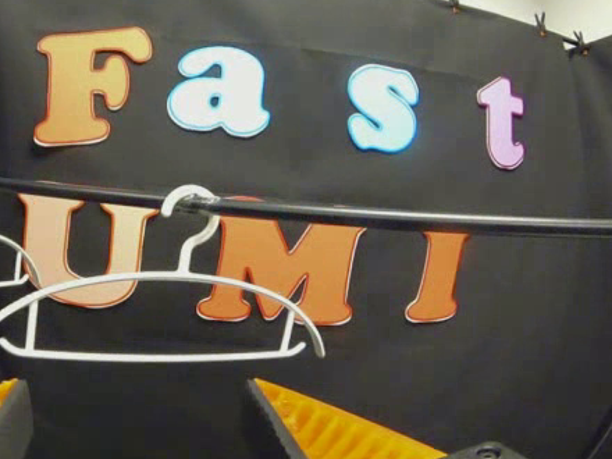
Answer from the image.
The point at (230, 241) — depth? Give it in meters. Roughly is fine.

I'd estimate 0.90m.

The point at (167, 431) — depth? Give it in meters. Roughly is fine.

I'd estimate 0.99m.

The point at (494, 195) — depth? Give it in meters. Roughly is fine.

I'd estimate 1.08m.

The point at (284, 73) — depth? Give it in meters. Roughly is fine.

I'd estimate 0.93m.

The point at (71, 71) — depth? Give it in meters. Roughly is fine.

I'd estimate 0.81m.

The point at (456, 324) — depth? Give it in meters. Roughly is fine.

I'd estimate 1.09m.

